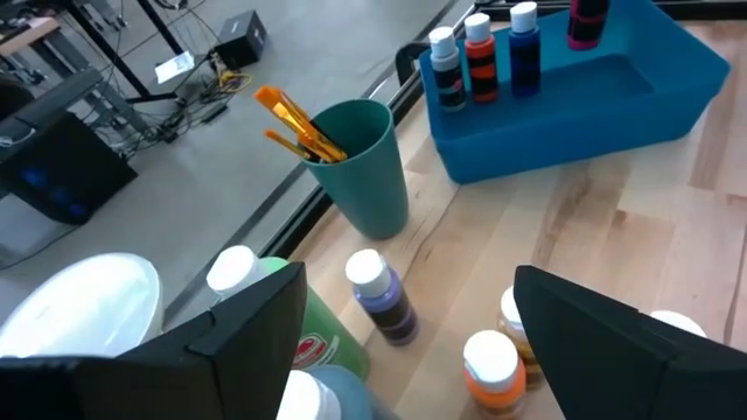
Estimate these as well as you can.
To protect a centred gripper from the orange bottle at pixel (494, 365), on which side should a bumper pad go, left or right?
right
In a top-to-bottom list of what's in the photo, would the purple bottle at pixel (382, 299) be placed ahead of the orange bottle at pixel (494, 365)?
yes
